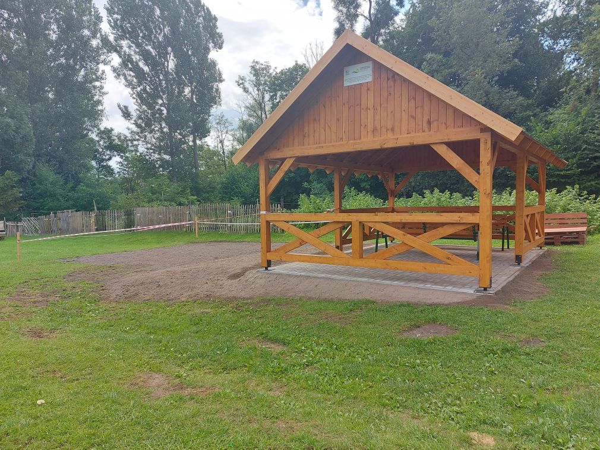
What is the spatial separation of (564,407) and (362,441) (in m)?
1.54

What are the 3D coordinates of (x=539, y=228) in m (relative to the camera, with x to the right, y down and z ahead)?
(6.71, 0.09, 10.88)

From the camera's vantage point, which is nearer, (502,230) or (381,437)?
(381,437)

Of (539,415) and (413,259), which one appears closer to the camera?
(539,415)

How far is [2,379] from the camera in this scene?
3547 millimetres

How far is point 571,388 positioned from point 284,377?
2.37m

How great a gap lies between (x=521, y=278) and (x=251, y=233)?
13313 mm

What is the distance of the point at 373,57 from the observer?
7035 millimetres

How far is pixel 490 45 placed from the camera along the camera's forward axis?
24.7 m

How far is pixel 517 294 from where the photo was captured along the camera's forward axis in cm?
616

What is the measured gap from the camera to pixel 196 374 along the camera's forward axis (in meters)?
3.65

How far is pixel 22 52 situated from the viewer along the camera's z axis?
29.7 meters

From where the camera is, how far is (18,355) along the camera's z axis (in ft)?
13.6

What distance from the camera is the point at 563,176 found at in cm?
1969

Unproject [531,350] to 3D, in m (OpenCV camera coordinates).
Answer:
(2.34, 1.27, 3.92)

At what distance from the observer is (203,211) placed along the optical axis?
20.5 m

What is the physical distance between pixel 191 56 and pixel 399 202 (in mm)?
24083

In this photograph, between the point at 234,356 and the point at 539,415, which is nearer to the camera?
the point at 539,415

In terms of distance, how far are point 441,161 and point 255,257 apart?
6.22m

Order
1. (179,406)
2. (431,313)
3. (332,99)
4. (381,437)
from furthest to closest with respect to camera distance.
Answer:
1. (332,99)
2. (431,313)
3. (179,406)
4. (381,437)

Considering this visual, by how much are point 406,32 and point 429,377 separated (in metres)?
30.0

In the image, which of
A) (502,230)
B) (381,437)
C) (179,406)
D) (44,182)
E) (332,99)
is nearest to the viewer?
(381,437)

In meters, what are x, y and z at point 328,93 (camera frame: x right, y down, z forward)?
(0.57, -2.67, 7.88)
